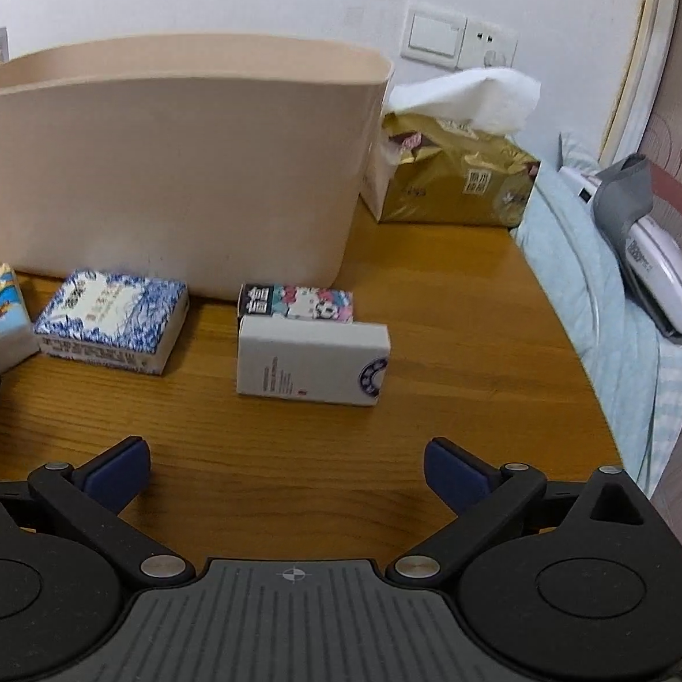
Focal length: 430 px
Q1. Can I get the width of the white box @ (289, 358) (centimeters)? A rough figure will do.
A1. 3

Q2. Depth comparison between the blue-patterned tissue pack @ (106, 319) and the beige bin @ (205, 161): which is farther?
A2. blue-patterned tissue pack

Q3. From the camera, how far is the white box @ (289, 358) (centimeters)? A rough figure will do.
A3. 17

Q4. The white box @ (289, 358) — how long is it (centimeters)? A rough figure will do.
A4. 6

